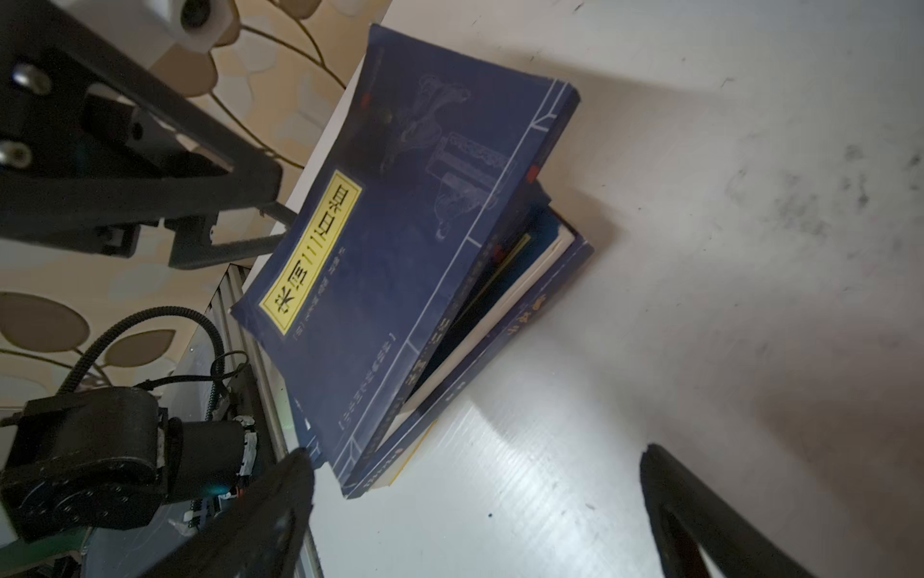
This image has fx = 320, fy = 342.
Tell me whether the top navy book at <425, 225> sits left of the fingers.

yes

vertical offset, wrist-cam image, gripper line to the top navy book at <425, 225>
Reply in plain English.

In tool coordinates, the vertical delta from the gripper's pointing axis to the top navy book at <425, 225> is 1.7 inches up.

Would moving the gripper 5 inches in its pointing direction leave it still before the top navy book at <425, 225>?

no

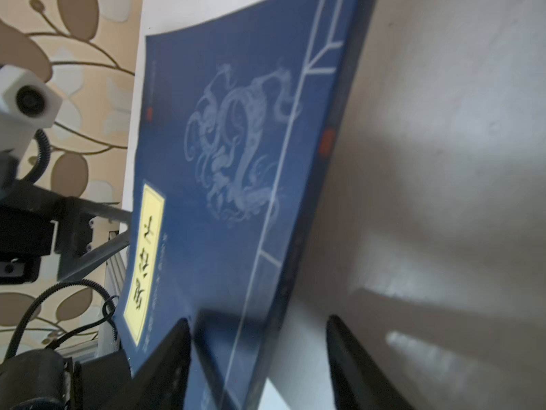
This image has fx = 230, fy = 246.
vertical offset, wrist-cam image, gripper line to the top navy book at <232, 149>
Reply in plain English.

In tool coordinates, the vertical delta from the gripper's pointing axis to the top navy book at <232, 149> is 2.6 inches up.

